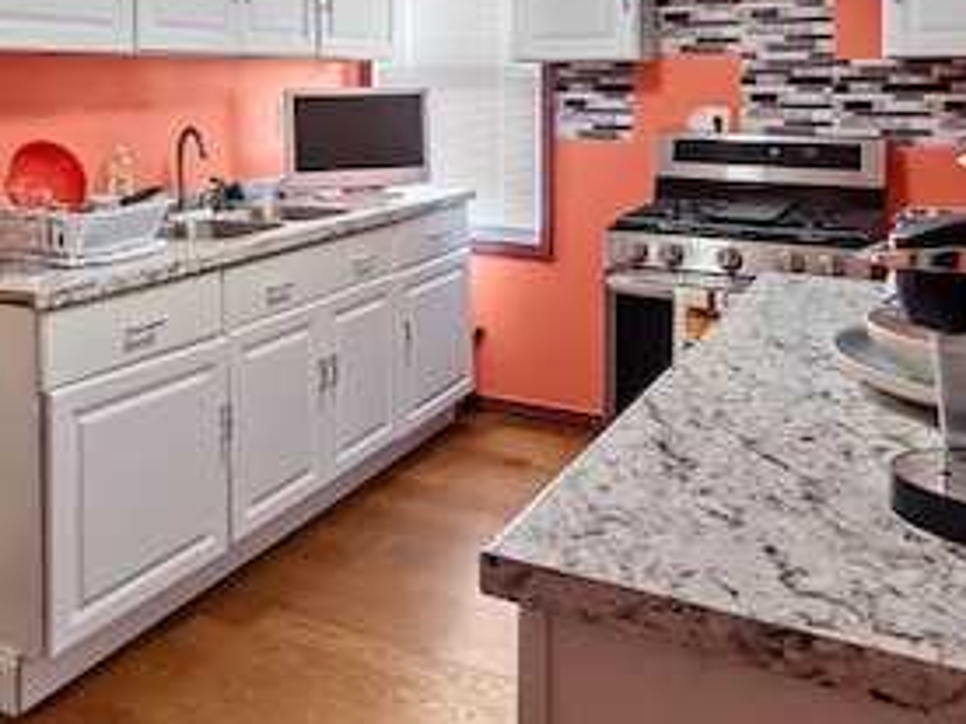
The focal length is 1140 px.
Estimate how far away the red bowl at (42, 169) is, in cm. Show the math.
Endpoints: (5, 178), (88, 179)
Real size: about 22.2 cm
Size in the image = sqrt((88 - 5)^2 + (179 - 178)^2) = 83 px
Depth = focal length * real size / size in the image = 1140 * 22.2 / 83 = 304.9 cm
